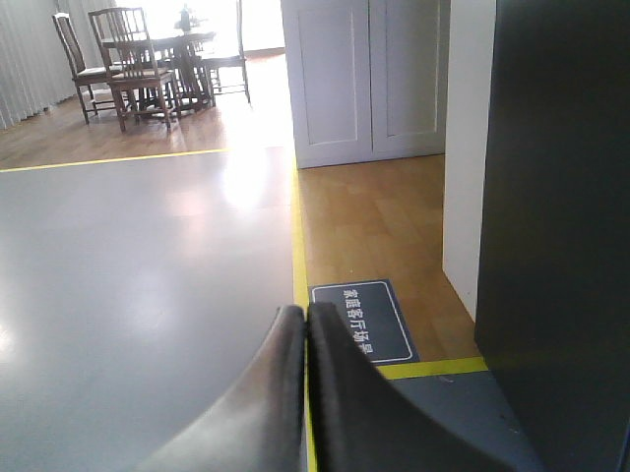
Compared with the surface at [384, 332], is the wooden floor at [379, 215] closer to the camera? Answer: No.
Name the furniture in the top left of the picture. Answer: Wooden chairs and a table
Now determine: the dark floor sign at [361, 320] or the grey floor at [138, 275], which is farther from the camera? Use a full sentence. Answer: Of the dark floor sign at [361, 320] and the grey floor at [138, 275], the camera is farther from the grey floor.
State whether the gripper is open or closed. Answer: The gripper looks closed, with its two dark fingers almost touching.
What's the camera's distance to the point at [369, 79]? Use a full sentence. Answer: Measured from the camera, the point at [369, 79] is 2.80 metres away.
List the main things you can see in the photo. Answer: There are wooden chairs around a table, white panelled doors, a dark sign with white writing, yellow lines, grey and wooden flooring, and dark gripper fingers.
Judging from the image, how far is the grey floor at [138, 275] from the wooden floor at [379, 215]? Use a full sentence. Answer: distance from the grey floor at [138, 275] to the wooden floor at [379, 215] is roughly 1.11 metres
